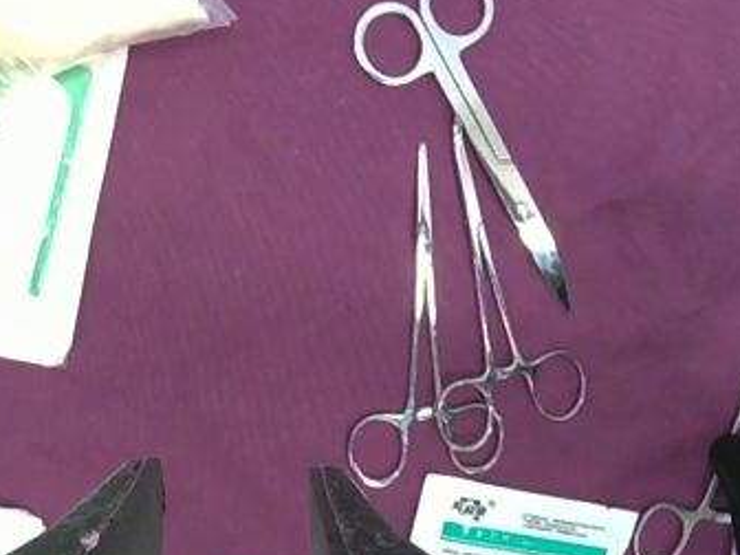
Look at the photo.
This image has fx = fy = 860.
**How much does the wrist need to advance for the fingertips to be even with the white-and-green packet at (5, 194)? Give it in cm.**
14.9

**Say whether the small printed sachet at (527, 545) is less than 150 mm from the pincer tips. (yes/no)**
No.

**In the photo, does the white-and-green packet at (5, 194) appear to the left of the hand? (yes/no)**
Yes.

